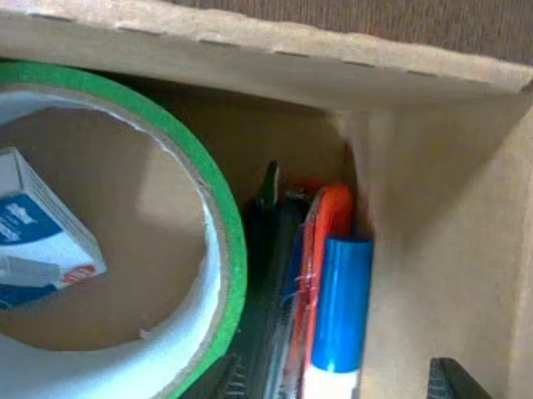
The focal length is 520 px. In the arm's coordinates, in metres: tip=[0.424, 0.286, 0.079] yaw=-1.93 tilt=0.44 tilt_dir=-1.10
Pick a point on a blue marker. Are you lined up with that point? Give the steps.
Blue marker: at (337, 345)
Spot straight below the gripper: (280, 294)
Error right in the image ~ 0.016 m
Error up in the image ~ -0.015 m
Image right, in the arm's axes = (cos(yaw), sin(yaw)) = (cos(-1.93), sin(-1.93)) = (-0.352, -0.936)
Image up, in the arm's axes = (-sin(yaw), cos(yaw)) = (0.936, -0.352)
Move = error right * image right + error up * image up = 0.016 * (-0.352, -0.936) + (-0.015) * (0.936, -0.352) = (-0.020, -0.010) m
Goal = tip + move = (0.424, 0.286) + (-0.020, -0.010) = (0.404, 0.276) m
Distance to move = sqrt((-0.020)**2 + (-0.010)**2) = 0.022 m
Lined up (within 0.02 m)? 0.022 >= 0.02, so no
